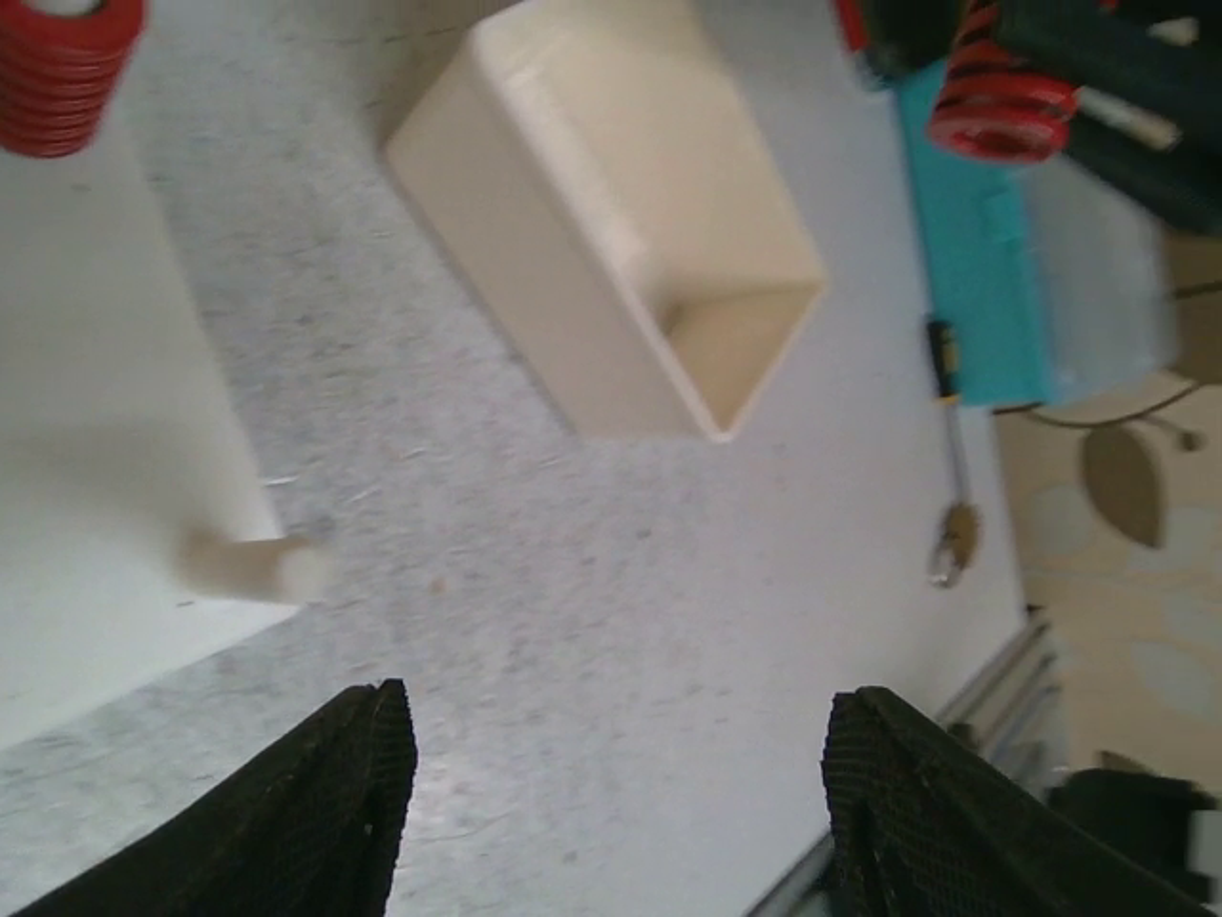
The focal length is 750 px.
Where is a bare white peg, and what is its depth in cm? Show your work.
Position in the image: (249, 562)
Opposite edges: (250, 597), (256, 540)
Size in pixels = √((256 - 250)² + (597 - 540)²) = 57 px
True size ≈ 1.2 cm
Depth = focal length · true size / size in pixels = 750 · 1.2 / 57 = 15.8 cm
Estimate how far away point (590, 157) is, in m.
0.322
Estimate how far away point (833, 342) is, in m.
0.458
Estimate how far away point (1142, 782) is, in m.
0.317
